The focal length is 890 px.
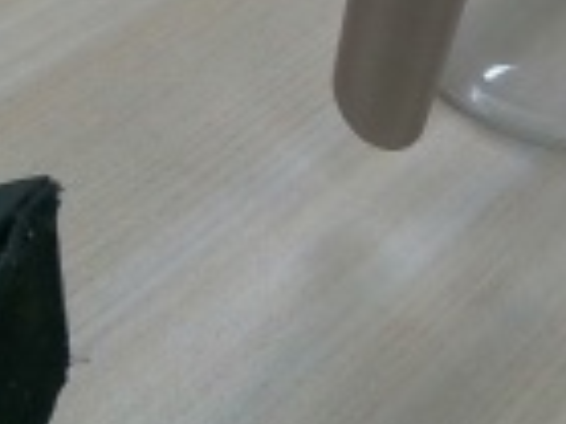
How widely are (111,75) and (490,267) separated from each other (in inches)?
3.25

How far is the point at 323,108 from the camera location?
17.4 cm

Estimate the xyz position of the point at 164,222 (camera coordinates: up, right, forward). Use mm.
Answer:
(-2, -20, 157)

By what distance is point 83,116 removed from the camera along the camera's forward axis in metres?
0.170

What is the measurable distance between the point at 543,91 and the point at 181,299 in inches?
3.25

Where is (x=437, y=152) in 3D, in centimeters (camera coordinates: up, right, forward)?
(1.1, 3.0, 16.9)

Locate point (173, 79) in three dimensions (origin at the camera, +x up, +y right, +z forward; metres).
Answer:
(0.027, -0.022, 0.176)

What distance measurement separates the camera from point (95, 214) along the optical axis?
0.158m

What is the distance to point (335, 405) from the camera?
0.456 feet

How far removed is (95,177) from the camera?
16.2 cm

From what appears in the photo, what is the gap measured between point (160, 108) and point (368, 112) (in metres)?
0.052

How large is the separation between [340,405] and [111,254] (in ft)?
0.153

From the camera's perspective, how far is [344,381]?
14.1 centimetres

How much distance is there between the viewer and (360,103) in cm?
13.6

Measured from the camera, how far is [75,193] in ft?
0.526

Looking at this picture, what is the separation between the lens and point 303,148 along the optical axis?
0.551ft
